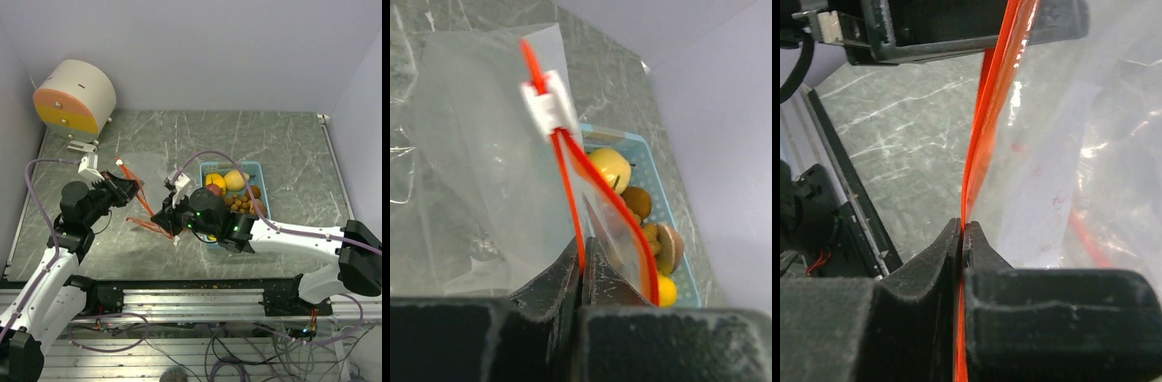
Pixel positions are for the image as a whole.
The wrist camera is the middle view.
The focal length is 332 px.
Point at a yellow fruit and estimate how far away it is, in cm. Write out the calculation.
Location: (610, 166)
Endpoints: (599, 149), (628, 185)
Apparent size = sqrt((628 - 599)^2 + (185 - 149)^2) = 46 px
True size: about 6.7 cm
Distance from the camera = focal length * true size / apparent size = 332 * 6.7 / 46 = 48.4 cm
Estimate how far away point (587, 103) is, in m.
0.612
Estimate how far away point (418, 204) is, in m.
0.315
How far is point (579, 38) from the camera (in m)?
0.675
